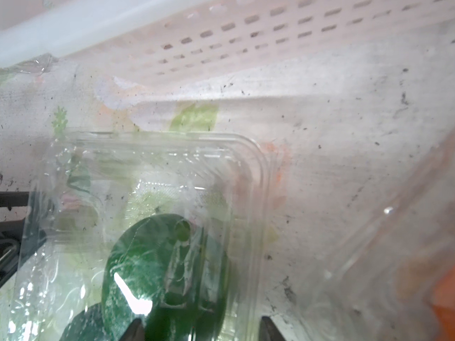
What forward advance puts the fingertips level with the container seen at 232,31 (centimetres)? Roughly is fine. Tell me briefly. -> Approximately 7 cm.
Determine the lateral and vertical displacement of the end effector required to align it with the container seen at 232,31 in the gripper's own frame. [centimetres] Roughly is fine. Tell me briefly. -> 1 cm right and 10 cm up, roughly.
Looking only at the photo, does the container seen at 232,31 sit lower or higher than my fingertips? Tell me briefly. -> In the photo, the container seen at 232,31 appears higher than the fingertips.
